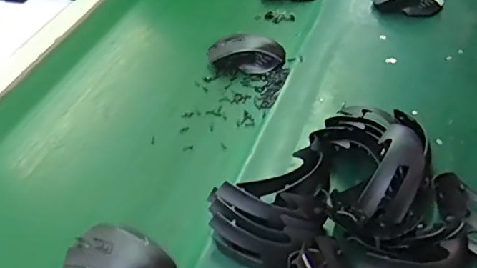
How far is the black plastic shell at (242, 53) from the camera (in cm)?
76.5
